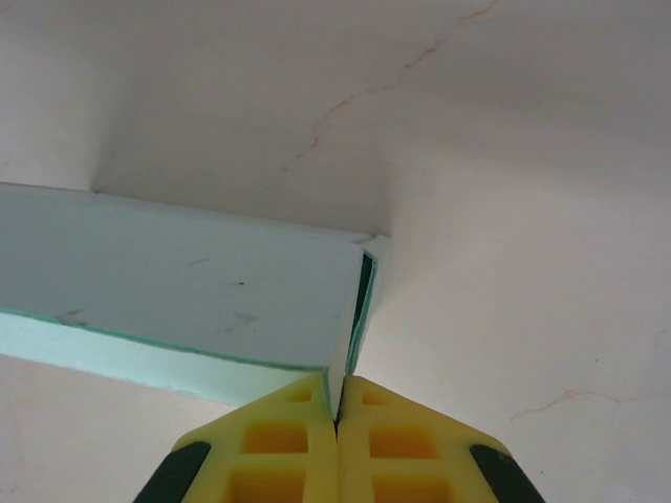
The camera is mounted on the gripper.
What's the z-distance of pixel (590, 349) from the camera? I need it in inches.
7.1 inches

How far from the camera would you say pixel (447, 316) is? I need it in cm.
19.0 centimeters

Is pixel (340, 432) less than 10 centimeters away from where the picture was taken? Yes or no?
Yes

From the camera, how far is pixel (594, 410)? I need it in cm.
18.5 centimeters

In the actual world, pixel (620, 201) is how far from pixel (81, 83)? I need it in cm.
25.6 centimeters

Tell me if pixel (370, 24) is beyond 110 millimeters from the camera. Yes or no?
Yes

